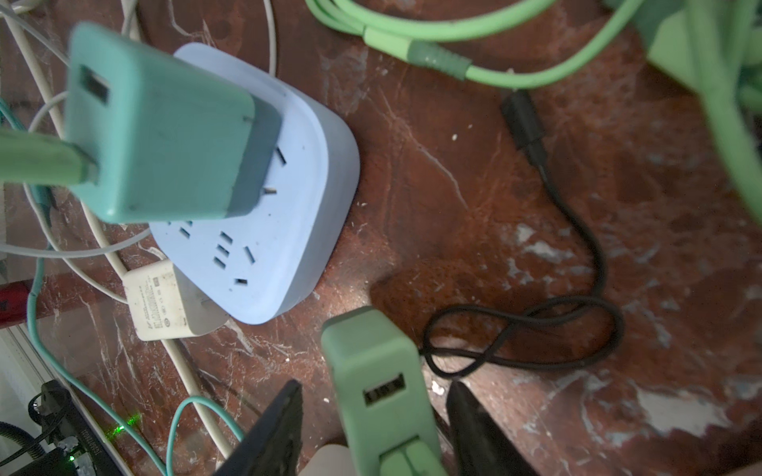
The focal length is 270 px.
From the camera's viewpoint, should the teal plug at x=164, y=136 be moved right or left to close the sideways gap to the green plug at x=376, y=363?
right

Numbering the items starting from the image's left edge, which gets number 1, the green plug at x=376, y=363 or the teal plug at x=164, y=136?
the teal plug

